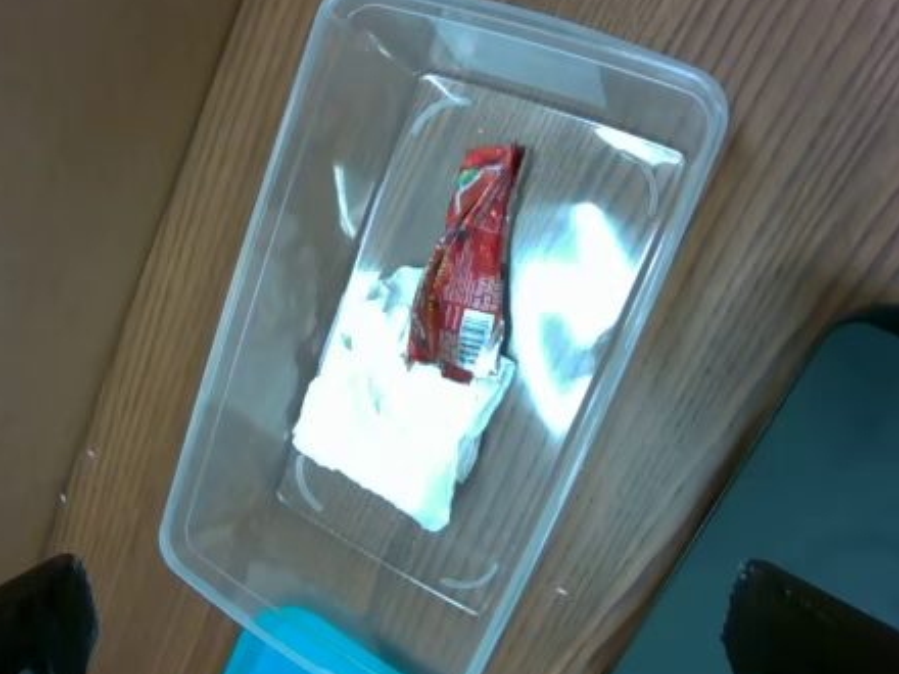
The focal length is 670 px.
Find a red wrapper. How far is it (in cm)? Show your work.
Location: (456, 331)
Endpoints: (451, 378), (477, 148)
Span in pixels = sqrt((477 - 451)^2 + (378 - 148)^2) = 231 px
Real span ≈ 12.9 cm
Distance from the camera = focal length * real span / span in pixels = 670 * 12.9 / 231 = 37.4 cm
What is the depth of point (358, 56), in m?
0.332
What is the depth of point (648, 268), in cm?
34.4
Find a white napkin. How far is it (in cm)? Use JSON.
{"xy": [393, 421], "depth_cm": 38.9}
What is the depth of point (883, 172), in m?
0.308
